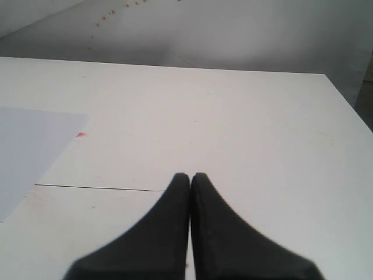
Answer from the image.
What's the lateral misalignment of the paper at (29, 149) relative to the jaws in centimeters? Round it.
22 cm to the left.
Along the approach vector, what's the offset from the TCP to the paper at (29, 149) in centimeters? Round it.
Approx. 27 cm.
